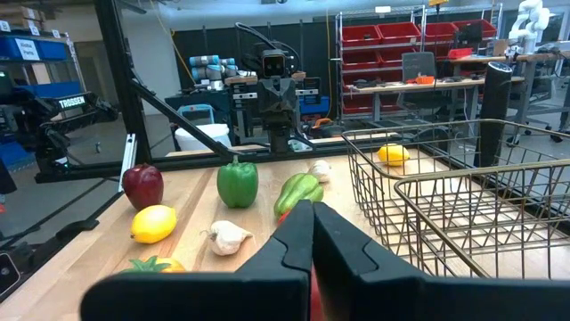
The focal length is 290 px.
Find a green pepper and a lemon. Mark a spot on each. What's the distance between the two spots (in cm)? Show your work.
Green pepper: at (238, 182), depth ≈ 49.4 cm
Lemon: at (153, 226), depth ≈ 42.3 cm
Difference in the image plane ≈ 12.8 cm
Depth difference = 49.4 - 42.3 = 7.1 cm
Straight-line distance = √(difference in the image plane² + depth difference²) = √(12.8² + 7.1²) = 14.6 cm
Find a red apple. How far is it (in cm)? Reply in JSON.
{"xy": [143, 184], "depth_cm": 52.0}
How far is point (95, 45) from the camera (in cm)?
421.9
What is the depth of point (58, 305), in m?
0.330
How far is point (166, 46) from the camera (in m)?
4.879
